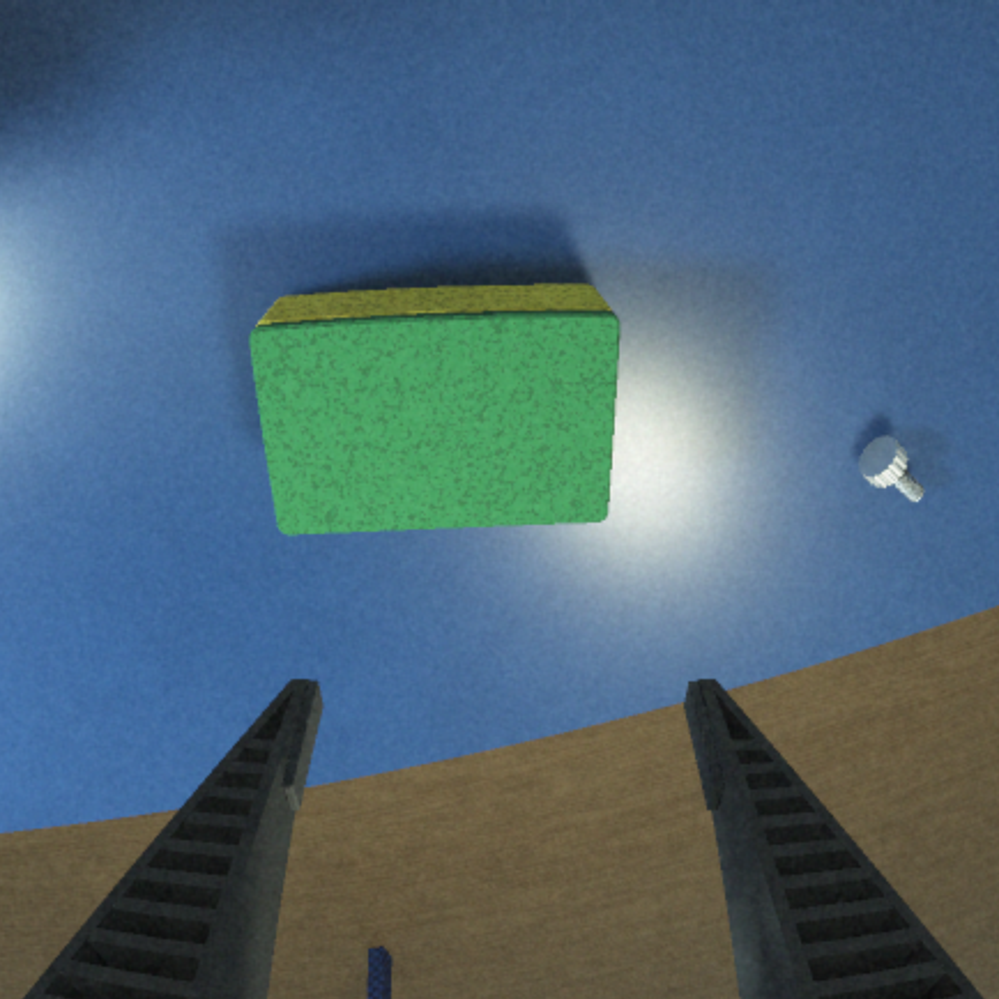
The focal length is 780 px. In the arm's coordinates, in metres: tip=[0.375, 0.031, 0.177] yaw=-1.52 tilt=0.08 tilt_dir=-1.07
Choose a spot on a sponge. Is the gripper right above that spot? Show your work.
Sponge: pixel (438, 408)
Going straight down, the gripper lands at: (479, 440)
Error right in the picture ~ -0.011 m
Error up in the picture ~ 0.011 m
Picture right, in the arm's axes = (cos(yaw), sin(yaw)) = (cos(-1.52), sin(-1.52)) = (0.051, -0.999)
Picture up, in the arm's axes = (-sin(yaw), cos(yaw)) = (0.999, 0.051)
Move = error right * picture right + error up * picture up = -0.011 * (0.051, -0.999) + 0.011 * (0.999, 0.051) = (0.010, 0.012) m
New position = tip + move = (0.375, 0.031) + (0.010, 0.012) = (0.385, 0.043) m
Distance to move = sqrt(0.010**2 + 0.012**2) = 0.016 m
Lined up (within 0.02 m)? 0.016 < 0.02, so yes
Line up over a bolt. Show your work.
Bolt: pixel (889, 466)
Going straight down, the gripper lands at: (479, 440)
Error right in the picture ~ 0.152 m
Error up in the picture ~ -0.021 m
Picture right, in the arm's axes = (cos(yaw), sin(yaw)) = (cos(-1.52), sin(-1.52)) = (0.051, -0.999)
Picture up, in the arm's axes = (-sin(yaw), cos(yaw)) = (0.999, 0.051)
Move = error right * picture right + error up * picture up = 0.152 * (0.051, -0.999) + (-0.021) * (0.999, 0.051) = (-0.013, -0.153) m
New position = tip + move = (0.375, 0.031) + (-0.013, -0.153) = (0.362, -0.122) m
Distance to move = sqrt((-0.013)**2 + (-0.153)**2) = 0.154 m
Lined up already (within 0.02 m)? 0.154 >= 0.02, so no
